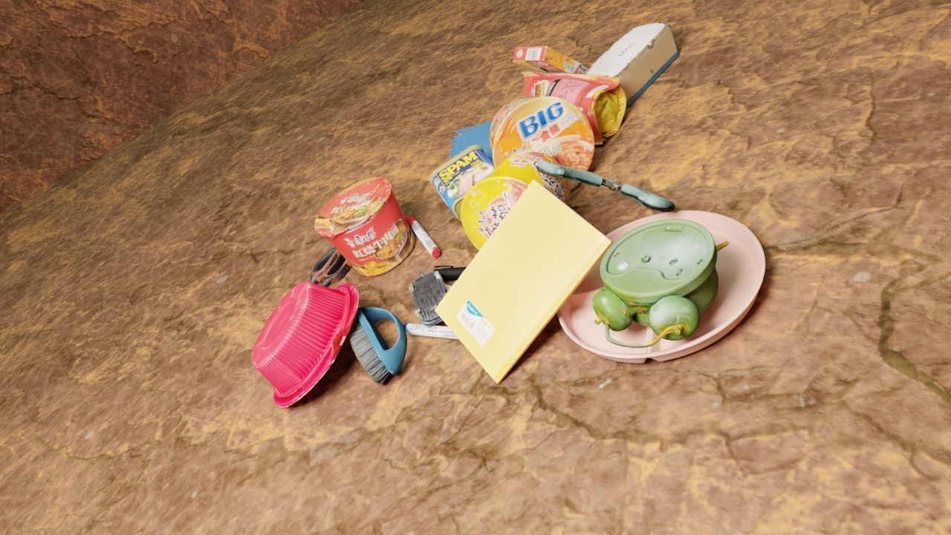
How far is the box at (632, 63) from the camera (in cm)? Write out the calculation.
Edges: (587, 74), (670, 27)
Real size across the view ≈ 16.1 cm
Size in pixels = √((670 - 587)² + (74 - 27)²) = 95 px
Focal length ≈ 680 px
Depth = focal length · real size / size in pixels = 680 · 16.1 / 95 = 115.2 cm
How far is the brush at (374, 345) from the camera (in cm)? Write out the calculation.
Edges: (378, 307), (378, 383)
Real size across the view ≈ 10.0 cm
Size in pixels = 383 - 307 = 76 px
Depth = focal length · real size / size in pixels = 680 · 10.0 / 76 = 89.5 cm
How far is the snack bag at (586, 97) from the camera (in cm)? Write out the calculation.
Edges: (524, 71), (614, 134)
Real size across the view ≈ 18.0 cm
Size in pixels = √((614 - 524)² + (134 - 71)²) = 110 px
Depth = focal length · real size / size in pixels = 680 · 18.0 / 110 = 111.3 cm
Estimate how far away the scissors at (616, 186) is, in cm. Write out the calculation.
Edges: (537, 163), (675, 208)
Real size across the view ≈ 18.0 cm
Size in pixels = √((675 - 537)² + (208 - 163)²) = 145 px
Depth = focal length · real size / size in pixels = 680 · 18.0 / 145 = 84.4 cm
